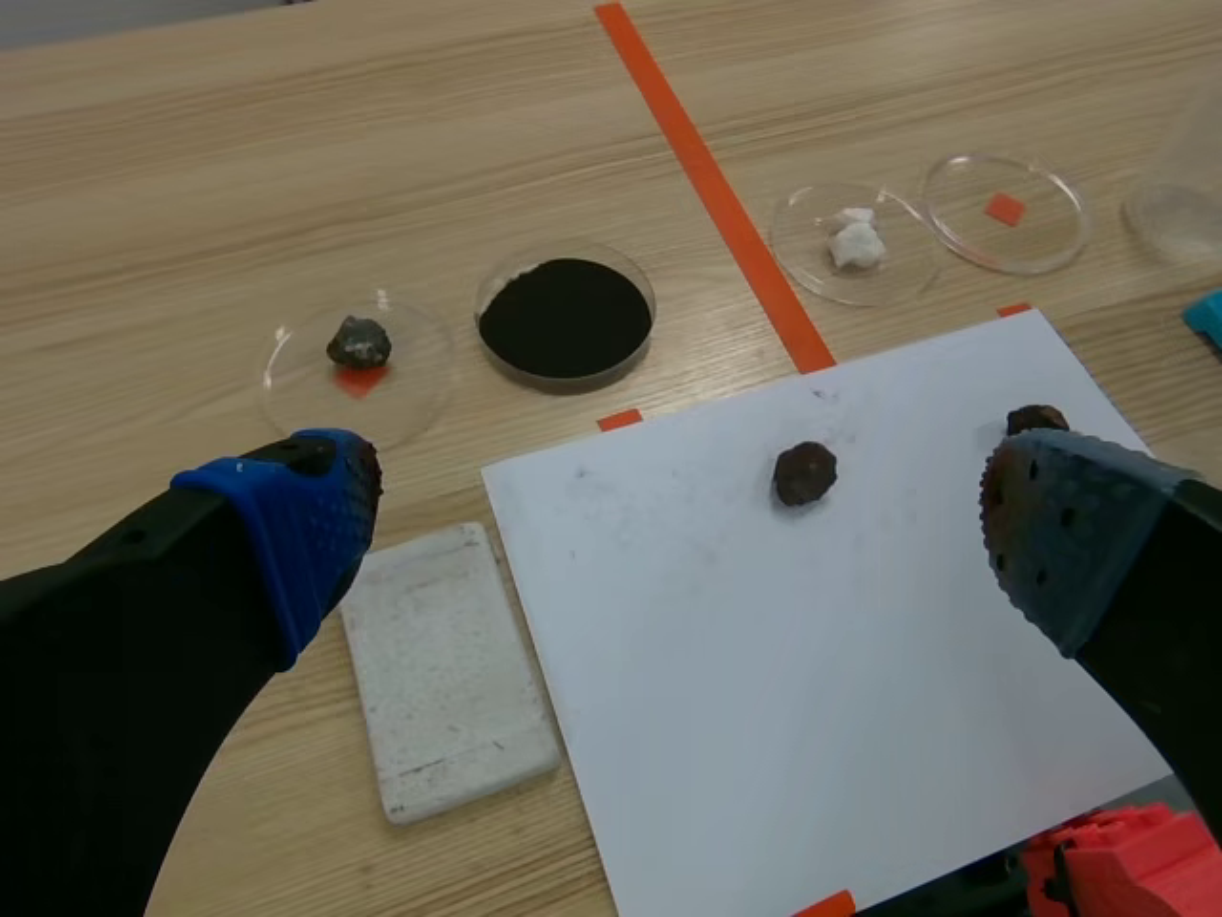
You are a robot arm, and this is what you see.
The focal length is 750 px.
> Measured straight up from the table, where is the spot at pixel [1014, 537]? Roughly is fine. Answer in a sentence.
Its height is 0.20 meters.
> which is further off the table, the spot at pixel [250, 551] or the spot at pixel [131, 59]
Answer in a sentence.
The spot at pixel [250, 551] is higher.
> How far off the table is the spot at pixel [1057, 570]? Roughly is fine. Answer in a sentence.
It's 0.21 meters up.
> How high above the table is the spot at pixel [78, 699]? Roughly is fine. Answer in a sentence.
It's 0.23 meters up.
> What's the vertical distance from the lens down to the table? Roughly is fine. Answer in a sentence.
It's 0.29 meters up.
